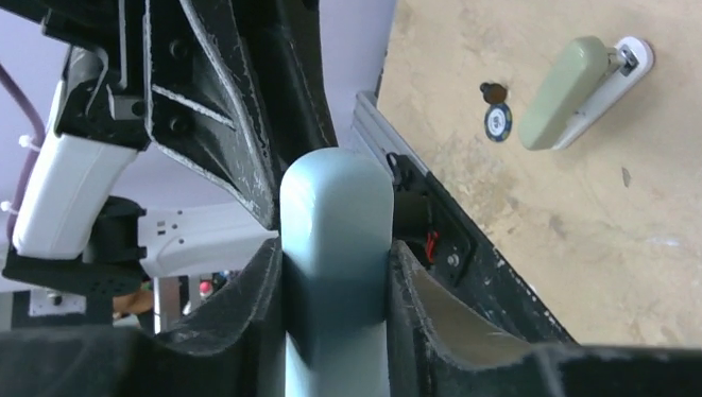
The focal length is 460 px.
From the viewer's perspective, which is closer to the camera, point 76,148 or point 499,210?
point 76,148

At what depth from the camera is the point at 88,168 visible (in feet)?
1.069

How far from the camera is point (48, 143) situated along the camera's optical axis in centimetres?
30.9

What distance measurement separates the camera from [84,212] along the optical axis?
1.235ft

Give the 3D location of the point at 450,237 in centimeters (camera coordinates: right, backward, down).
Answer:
(11.5, -53.7, 4.5)

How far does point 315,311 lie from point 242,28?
105 millimetres

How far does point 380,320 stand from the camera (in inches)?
5.01

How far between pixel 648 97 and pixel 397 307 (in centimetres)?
30.3

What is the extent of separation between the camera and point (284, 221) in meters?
0.123

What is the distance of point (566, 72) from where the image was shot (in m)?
0.311

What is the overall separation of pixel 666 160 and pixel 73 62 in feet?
1.258

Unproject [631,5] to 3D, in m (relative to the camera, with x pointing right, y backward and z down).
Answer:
(0.196, -0.321, -0.135)

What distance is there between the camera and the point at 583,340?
1.239 ft

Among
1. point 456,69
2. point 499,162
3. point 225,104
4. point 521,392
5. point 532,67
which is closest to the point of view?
point 521,392

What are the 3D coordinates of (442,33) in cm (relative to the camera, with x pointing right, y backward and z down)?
(10.9, -54.8, -19.7)

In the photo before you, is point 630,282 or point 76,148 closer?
point 76,148

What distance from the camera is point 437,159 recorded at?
22.74 inches

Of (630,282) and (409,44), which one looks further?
(409,44)

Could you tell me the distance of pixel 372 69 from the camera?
77.2 cm

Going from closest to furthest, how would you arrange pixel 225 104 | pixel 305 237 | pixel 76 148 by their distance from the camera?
pixel 305 237, pixel 225 104, pixel 76 148

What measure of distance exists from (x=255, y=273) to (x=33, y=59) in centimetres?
65.6

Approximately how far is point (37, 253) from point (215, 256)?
0.542ft

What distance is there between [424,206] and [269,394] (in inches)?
19.33
